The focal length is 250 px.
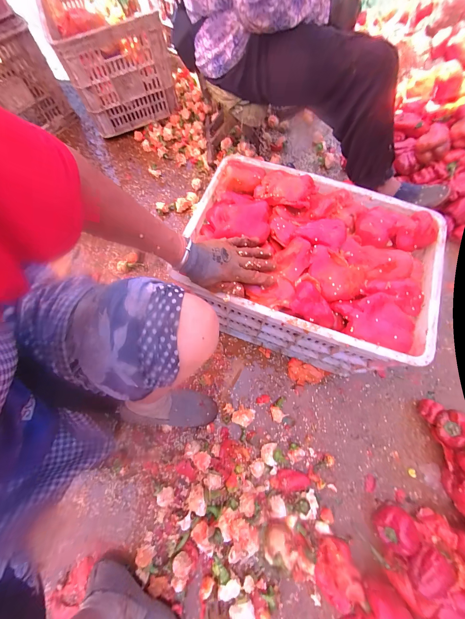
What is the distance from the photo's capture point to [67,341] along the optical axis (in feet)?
0.993

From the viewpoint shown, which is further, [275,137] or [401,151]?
[275,137]

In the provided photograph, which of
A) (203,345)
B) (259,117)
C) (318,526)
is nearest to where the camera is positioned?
(203,345)

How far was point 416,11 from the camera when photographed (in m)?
1.228

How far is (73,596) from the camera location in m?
0.547

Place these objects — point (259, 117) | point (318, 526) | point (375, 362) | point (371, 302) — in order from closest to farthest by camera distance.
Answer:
point (371, 302) < point (375, 362) < point (318, 526) < point (259, 117)

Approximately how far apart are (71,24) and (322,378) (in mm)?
1570

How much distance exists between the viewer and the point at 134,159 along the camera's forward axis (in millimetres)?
1016

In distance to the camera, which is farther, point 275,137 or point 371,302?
point 275,137

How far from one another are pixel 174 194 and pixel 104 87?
1.458ft

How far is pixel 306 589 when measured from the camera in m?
0.552

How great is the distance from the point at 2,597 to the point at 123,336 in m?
0.309

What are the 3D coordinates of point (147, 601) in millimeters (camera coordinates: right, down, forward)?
(-180, 616, 524)

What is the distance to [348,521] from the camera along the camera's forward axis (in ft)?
1.954

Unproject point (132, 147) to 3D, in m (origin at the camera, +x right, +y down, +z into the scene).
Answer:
(-0.416, -0.674, 1.033)

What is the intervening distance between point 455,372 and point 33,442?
996 mm

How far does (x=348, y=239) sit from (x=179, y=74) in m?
1.164

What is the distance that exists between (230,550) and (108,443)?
407 mm

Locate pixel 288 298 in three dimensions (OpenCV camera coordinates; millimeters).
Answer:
(105, -20, 468)

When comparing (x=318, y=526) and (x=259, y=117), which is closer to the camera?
(x=318, y=526)

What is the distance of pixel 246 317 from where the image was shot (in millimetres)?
567

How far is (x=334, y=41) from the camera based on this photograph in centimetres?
59.0

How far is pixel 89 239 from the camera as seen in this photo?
853mm
